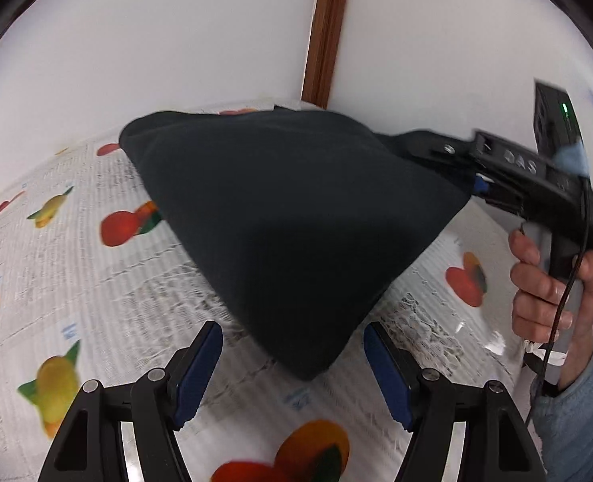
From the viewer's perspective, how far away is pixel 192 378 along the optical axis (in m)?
0.07

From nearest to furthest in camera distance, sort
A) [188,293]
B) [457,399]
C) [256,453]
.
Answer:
1. [457,399]
2. [256,453]
3. [188,293]

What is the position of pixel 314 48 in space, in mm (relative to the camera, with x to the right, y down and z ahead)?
(49, -515, 511)

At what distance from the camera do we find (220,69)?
437 millimetres

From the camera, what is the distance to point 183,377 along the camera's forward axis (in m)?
0.07

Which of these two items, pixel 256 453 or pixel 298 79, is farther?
pixel 298 79

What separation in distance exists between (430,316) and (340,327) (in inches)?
3.31

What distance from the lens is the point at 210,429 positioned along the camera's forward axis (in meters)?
0.09

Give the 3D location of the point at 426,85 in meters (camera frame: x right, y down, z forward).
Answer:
(0.285, -0.350, 0.413)

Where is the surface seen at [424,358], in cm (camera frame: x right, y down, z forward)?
(8.7, 7.7, 13.8)

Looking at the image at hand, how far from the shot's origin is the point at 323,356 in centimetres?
12.5

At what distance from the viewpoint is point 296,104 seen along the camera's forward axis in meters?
0.53

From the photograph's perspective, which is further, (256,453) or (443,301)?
(443,301)

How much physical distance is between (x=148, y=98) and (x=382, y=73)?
1.734 ft

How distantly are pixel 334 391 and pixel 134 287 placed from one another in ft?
0.47

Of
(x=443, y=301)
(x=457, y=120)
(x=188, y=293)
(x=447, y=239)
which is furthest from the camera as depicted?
(x=457, y=120)

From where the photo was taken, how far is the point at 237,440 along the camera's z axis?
9.1 cm

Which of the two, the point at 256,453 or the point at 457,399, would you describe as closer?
the point at 457,399

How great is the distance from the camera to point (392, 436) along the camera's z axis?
0.328ft

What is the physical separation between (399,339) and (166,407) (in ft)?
0.47

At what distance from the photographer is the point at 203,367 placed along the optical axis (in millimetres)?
83

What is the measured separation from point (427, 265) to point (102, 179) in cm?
36.4

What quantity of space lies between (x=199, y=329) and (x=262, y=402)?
0.183ft
